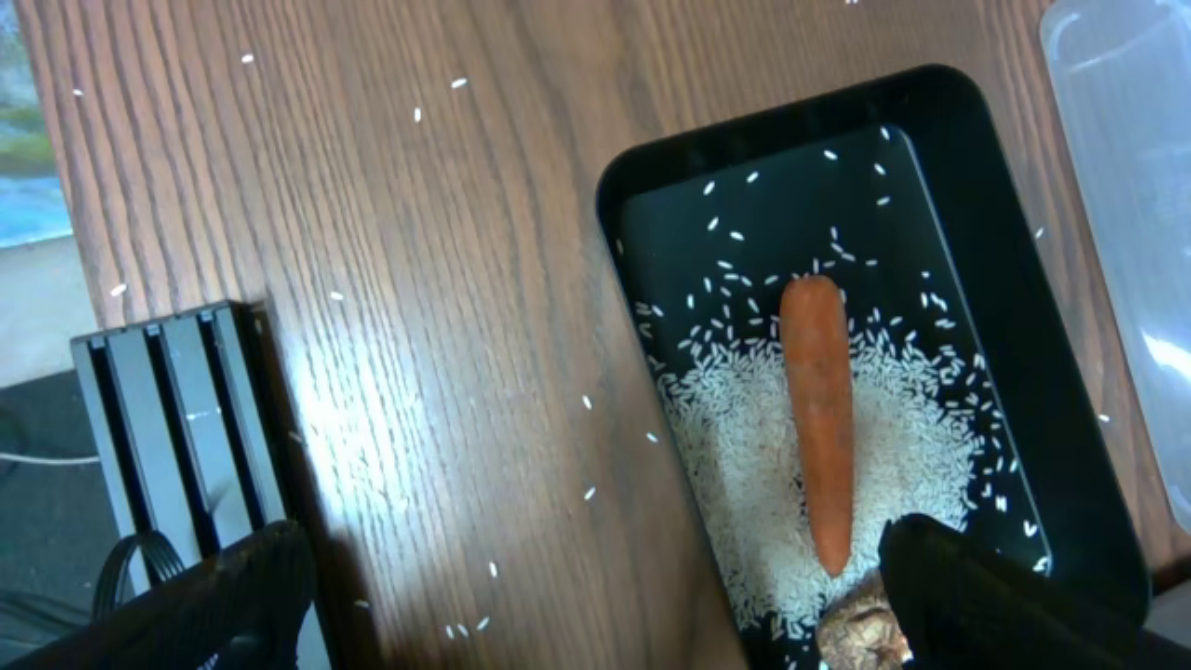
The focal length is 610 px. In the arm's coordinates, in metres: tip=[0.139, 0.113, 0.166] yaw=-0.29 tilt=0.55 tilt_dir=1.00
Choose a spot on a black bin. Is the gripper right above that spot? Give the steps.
Black bin: at (650, 205)
Going straight down, the gripper lands at: (531, 438)
Error right in the image ≈ 0.053 m
Error up in the image ≈ 0.107 m
Image right, in the arm's axes = (cos(yaw), sin(yaw)) = (cos(-0.29), sin(-0.29)) = (0.958, -0.286)
Image up, in the arm's axes = (-sin(yaw), cos(yaw)) = (0.286, 0.958)
Move = error right × image right + error up × image up = 0.053 × (0.958, -0.286) + 0.107 × (0.286, 0.958) = (0.081, 0.087) m
New position = tip + move = (0.139, 0.113) + (0.081, 0.087) = (0.220, 0.200) m
Length of the move = √(0.081² + 0.087²) = 0.119 m
Lined up (within 0.02 m)? 0.119 ≥ 0.02, so no
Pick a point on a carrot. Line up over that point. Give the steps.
Carrot: at (816, 419)
Going straight down, the gripper lands at: (531, 438)
Error right in the image ≈ 0.120 m
Error up in the image ≈ 0.010 m
Image right, in the arm's axes = (cos(yaw), sin(yaw)) = (cos(-0.29), sin(-0.29)) = (0.958, -0.286)
Image up, in the arm's axes = (-sin(yaw), cos(yaw)) = (0.286, 0.958)
Move = error right × image right + error up × image up = 0.120 × (0.958, -0.286) + 0.010 × (0.286, 0.958) = (0.118, -0.025) m
New position = tip + move = (0.139, 0.113) + (0.118, -0.025) = (0.257, 0.088) m
Length of the move = √(0.118² + (-0.025)²) = 0.121 m
Lined up to begin with (within 0.02 m)? 0.121 ≥ 0.02, so no
